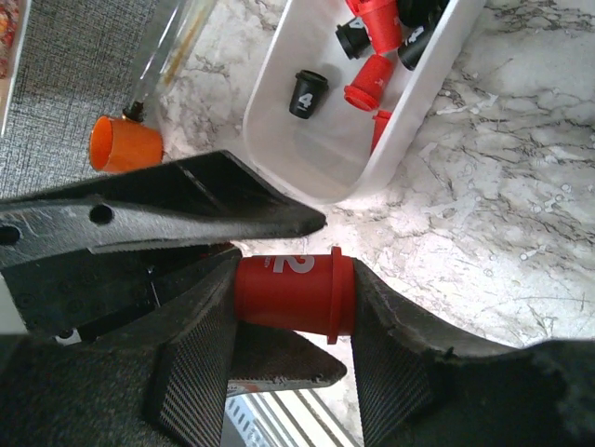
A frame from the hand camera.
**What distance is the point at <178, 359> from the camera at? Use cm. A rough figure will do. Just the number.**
7

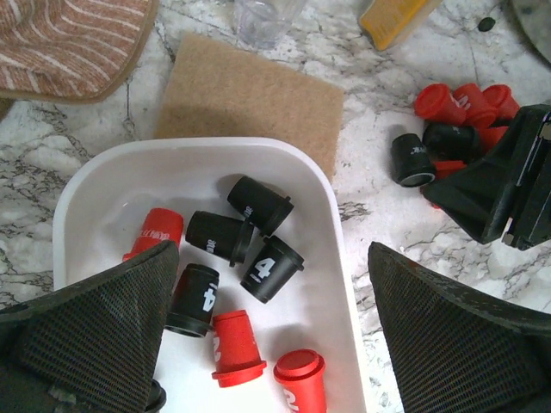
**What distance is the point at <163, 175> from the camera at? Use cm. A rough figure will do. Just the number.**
23

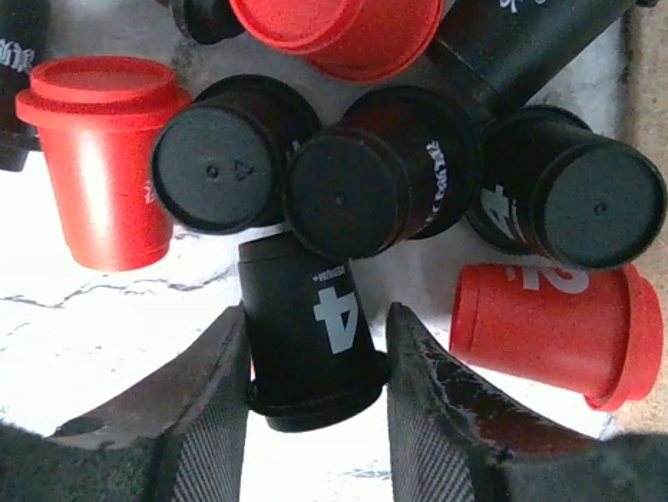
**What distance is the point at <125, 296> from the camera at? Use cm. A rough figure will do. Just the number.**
16

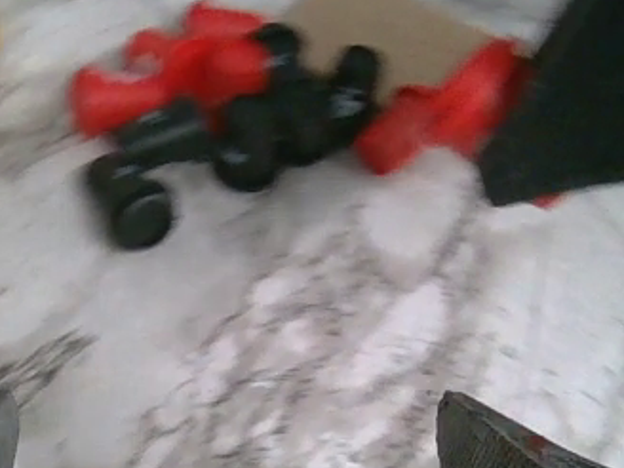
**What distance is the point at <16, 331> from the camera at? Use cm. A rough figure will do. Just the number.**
31

